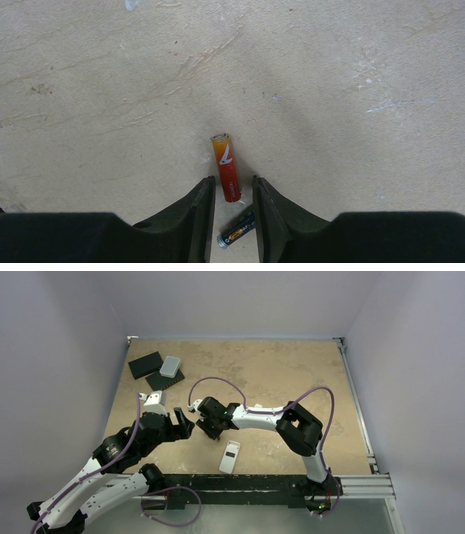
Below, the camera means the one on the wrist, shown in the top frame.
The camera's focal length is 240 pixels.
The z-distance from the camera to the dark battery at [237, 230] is 15.4 centimeters.
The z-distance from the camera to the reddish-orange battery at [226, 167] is 14.3 centimeters.
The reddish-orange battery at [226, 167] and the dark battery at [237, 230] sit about 4.4 centimeters from each other.
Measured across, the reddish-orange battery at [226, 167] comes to 1.1 centimeters.
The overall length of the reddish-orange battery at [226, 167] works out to 4.4 centimeters.
